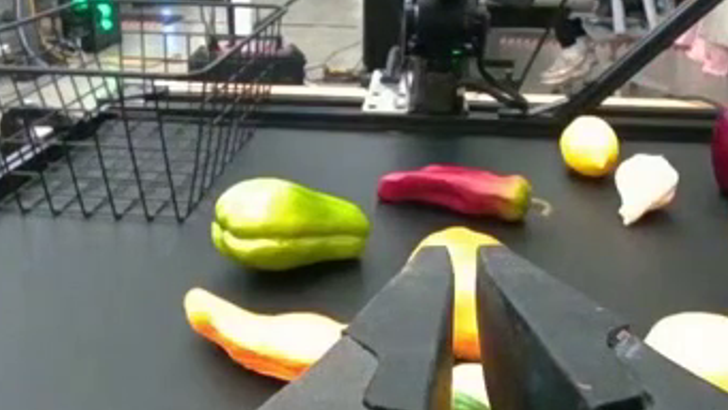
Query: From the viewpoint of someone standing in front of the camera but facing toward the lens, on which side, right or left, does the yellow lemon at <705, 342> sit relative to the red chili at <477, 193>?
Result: Left.
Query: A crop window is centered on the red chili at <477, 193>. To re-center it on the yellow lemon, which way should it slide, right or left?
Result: Right.
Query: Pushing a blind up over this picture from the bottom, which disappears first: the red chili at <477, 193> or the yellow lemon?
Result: The yellow lemon.
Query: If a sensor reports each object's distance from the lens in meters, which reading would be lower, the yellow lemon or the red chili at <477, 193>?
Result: The yellow lemon.
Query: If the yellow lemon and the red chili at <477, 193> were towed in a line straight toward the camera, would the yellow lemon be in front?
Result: Yes.
